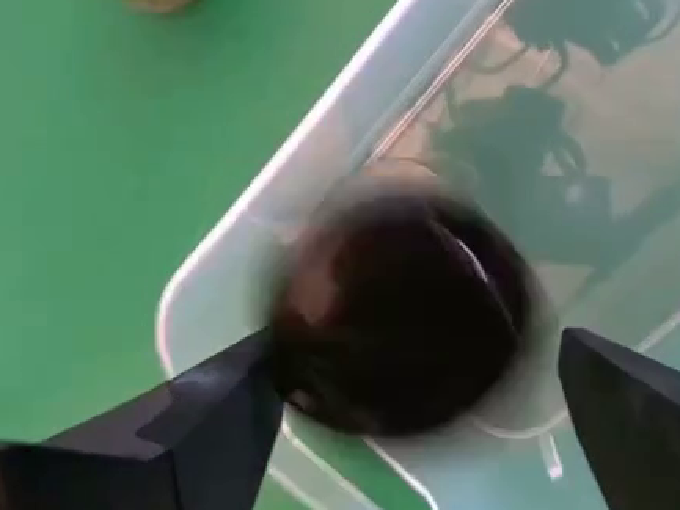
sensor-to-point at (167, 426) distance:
6 cm.
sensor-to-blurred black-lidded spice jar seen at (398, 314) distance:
9 cm.
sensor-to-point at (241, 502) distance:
8 cm.
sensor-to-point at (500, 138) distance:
16 cm.
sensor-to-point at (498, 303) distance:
9 cm.
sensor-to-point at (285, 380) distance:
10 cm.
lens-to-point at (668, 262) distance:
16 cm.
